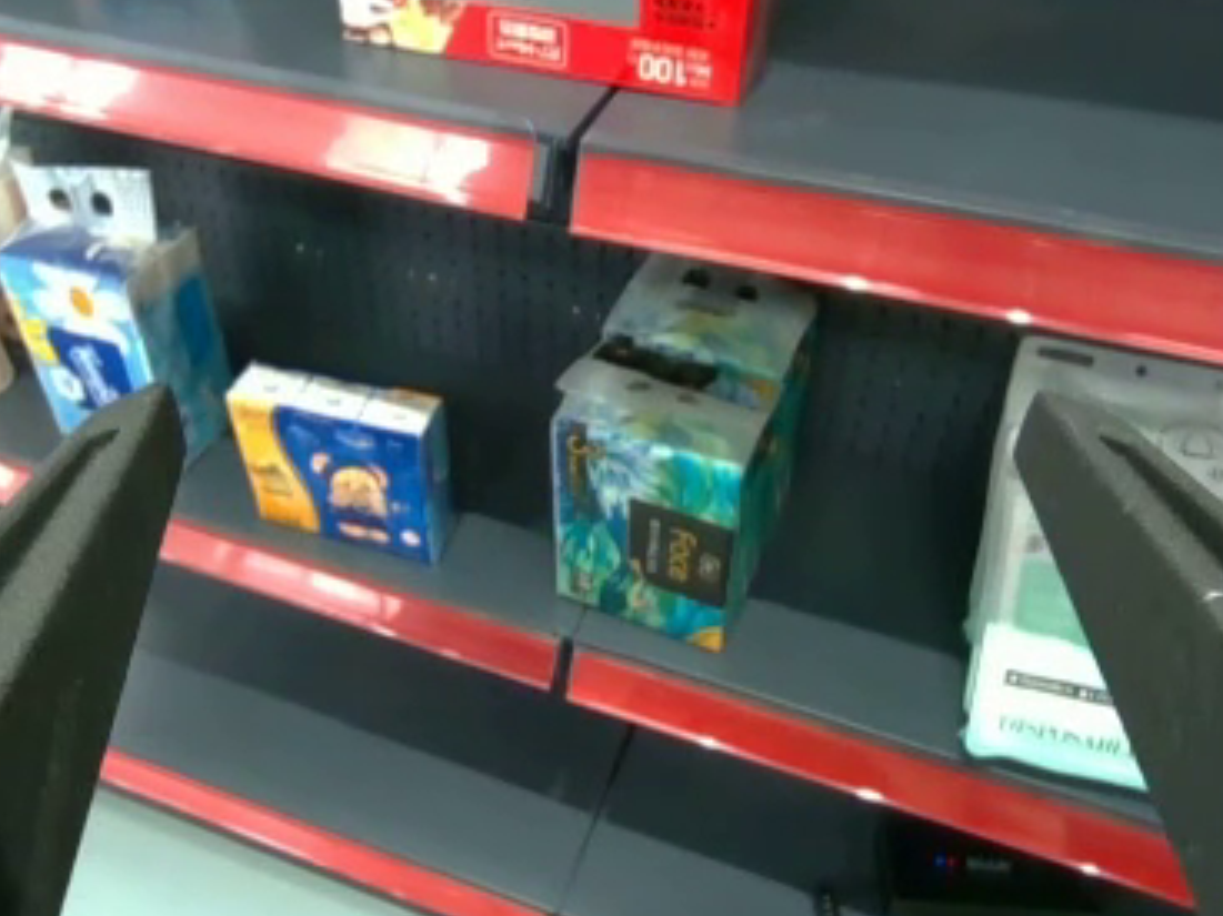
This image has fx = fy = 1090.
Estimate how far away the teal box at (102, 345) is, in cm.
87.9
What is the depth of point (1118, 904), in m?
1.016
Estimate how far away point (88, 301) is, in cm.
81.8
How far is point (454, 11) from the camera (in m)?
0.587
